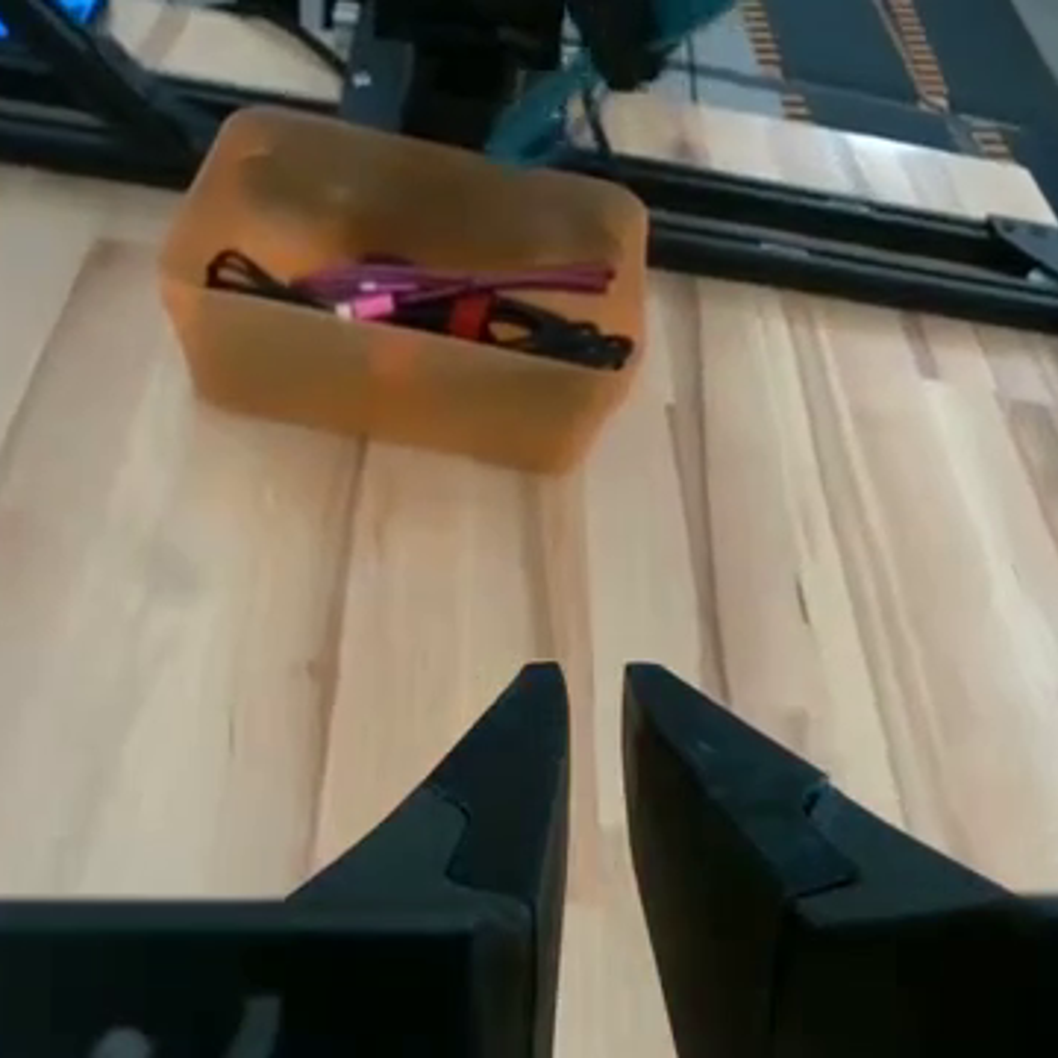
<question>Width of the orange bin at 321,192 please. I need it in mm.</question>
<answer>187 millimeters</answer>
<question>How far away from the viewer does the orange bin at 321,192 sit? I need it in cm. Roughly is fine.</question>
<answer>44 centimeters</answer>
